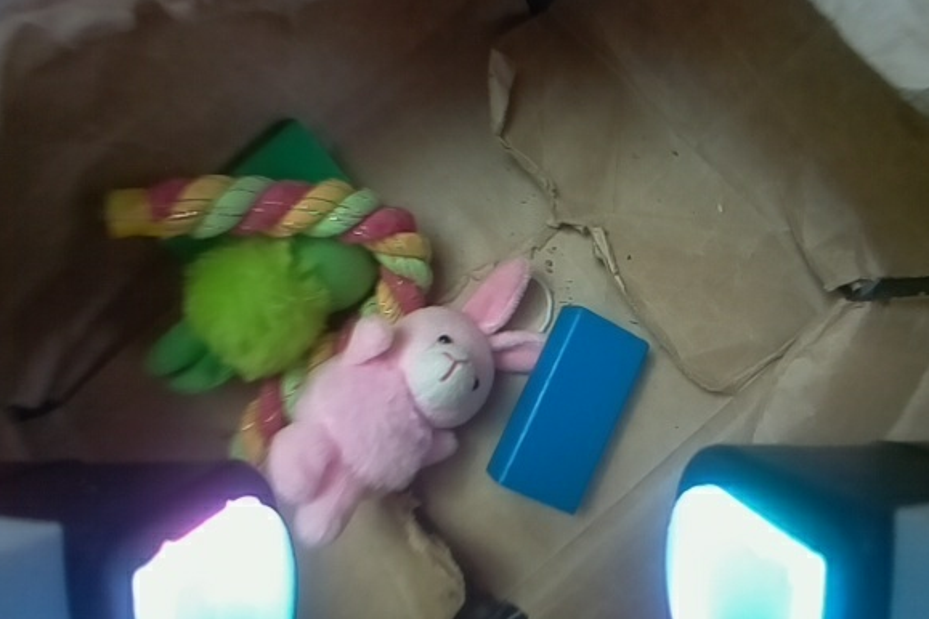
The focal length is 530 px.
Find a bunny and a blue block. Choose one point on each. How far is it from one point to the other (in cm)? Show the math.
Bunny: at (377, 412), depth ≈ 15.4 cm
Blue block: at (559, 430), depth ≈ 17.2 cm
Difference across the image ≈ 5.7 cm
Depth difference = 17.2 - 15.4 = 1.8 cm
Straight-line distance = √(difference across the image² + depth difference²) = √(5.7² + 1.8²) = 6.0 cm
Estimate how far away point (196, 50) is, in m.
0.15
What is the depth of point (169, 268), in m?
0.19
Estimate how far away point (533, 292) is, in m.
0.20
